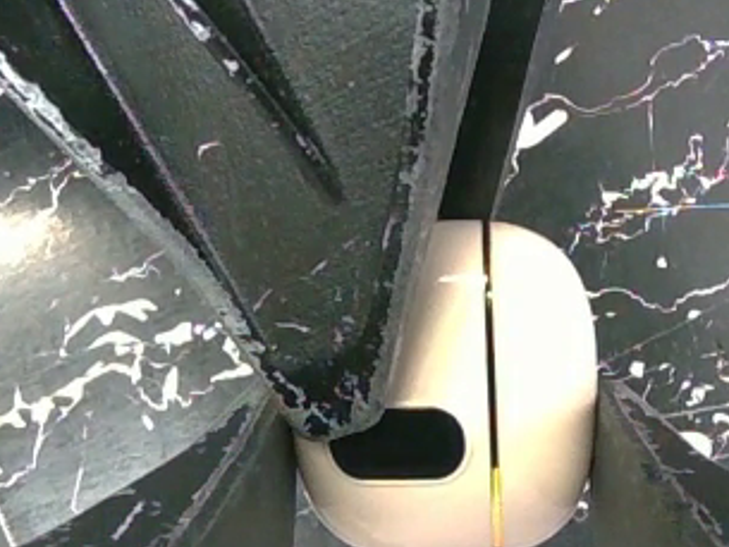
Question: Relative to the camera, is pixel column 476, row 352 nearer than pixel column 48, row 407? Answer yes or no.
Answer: Yes.

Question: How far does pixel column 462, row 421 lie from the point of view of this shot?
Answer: Maybe 127 millimetres.

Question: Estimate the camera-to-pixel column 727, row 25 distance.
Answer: Looks like 422 millimetres.

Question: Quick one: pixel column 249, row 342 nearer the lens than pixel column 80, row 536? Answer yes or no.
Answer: No.

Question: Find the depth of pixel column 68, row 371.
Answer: Pixel column 68, row 371 sits about 379 millimetres away.

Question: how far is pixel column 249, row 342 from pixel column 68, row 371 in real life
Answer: Roughly 280 millimetres.

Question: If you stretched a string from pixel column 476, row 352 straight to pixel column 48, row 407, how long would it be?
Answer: roughly 290 millimetres

